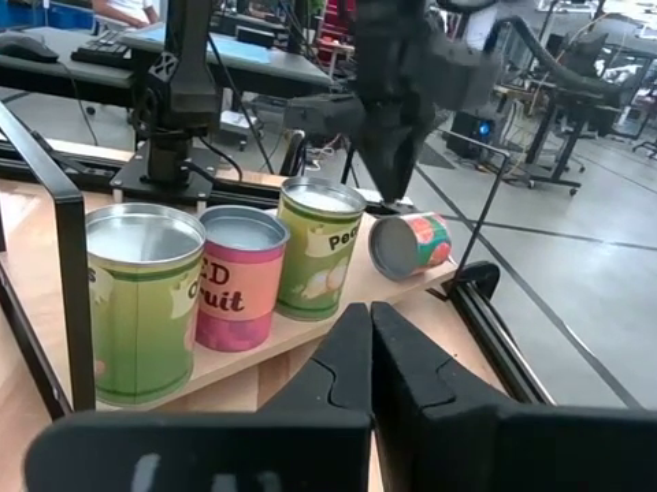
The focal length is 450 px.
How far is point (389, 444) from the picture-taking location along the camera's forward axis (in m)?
0.08

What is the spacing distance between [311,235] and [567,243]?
3440 millimetres

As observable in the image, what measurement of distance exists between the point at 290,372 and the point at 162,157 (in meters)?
0.35

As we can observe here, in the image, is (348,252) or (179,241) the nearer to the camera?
(179,241)

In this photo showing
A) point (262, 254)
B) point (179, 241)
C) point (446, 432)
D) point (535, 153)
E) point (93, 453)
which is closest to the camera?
point (93, 453)

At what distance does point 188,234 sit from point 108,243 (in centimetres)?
4.2

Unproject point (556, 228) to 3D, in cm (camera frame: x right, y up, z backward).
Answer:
(181.2, 13.6, -354.6)

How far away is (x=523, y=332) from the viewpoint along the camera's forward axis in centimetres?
209.5

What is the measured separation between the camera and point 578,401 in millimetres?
1731

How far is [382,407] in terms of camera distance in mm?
83

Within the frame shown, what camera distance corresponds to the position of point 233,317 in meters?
0.30

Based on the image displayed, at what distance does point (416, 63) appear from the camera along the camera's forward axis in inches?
13.02

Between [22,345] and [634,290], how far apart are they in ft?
10.70

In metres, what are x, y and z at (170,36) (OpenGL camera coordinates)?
(-0.184, 0.244, -0.510)

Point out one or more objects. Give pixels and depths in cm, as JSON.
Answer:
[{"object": "shelf", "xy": [82, 301], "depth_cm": 20.0}]

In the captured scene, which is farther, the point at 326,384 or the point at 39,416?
the point at 39,416

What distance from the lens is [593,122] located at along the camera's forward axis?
464.3cm

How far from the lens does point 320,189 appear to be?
36.4cm
